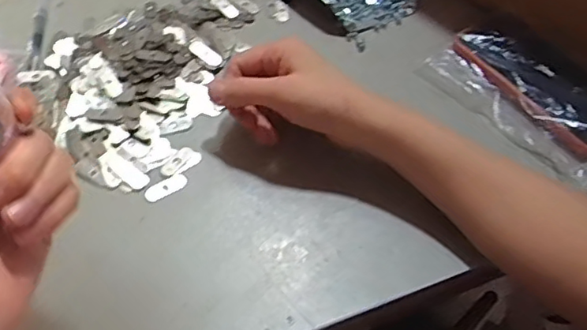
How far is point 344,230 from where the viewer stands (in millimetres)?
455

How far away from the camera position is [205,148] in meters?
0.48

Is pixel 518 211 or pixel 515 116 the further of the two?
pixel 515 116

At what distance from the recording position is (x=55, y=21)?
0.56m

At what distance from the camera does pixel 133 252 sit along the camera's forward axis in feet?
1.42

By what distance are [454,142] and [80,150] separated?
294mm

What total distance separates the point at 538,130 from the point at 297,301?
250 millimetres

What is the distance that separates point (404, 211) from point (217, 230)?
0.477ft

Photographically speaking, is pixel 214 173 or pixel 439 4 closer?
pixel 214 173

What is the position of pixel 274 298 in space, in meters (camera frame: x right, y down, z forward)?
(-0.014, 0.094, 0.416)

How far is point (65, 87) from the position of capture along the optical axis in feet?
1.61

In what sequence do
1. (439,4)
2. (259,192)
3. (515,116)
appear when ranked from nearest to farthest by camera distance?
(259,192) < (515,116) < (439,4)

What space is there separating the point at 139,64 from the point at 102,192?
125 mm

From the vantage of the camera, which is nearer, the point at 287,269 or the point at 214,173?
the point at 287,269

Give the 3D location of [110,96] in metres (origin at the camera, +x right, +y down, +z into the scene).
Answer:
(-0.160, -0.059, 0.489)

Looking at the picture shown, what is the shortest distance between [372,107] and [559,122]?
0.549ft

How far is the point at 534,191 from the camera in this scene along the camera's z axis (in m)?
0.42

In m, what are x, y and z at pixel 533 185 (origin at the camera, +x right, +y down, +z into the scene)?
(0.165, 0.013, 0.423)

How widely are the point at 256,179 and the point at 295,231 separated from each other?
0.183ft

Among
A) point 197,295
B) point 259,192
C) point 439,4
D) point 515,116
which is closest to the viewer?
point 197,295

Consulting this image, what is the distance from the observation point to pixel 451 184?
1.425 feet

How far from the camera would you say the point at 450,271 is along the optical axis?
0.44 meters

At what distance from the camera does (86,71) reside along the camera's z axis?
0.50 metres
